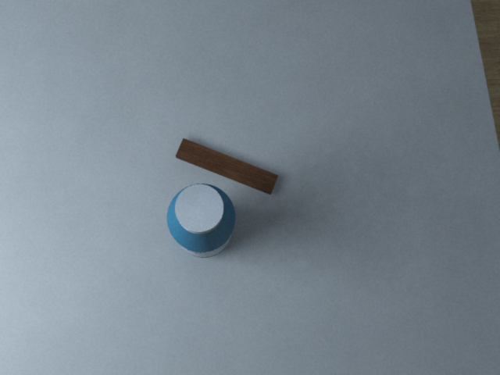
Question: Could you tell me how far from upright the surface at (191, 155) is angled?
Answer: 90°

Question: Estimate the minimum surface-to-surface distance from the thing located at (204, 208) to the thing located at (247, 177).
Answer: 3.0 cm

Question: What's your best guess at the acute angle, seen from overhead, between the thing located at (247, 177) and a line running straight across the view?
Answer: 21°

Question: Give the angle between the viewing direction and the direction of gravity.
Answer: 12°

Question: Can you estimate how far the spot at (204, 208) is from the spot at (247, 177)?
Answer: 14.4 cm

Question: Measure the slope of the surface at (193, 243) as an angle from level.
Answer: 68°

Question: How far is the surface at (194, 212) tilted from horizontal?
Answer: 0°

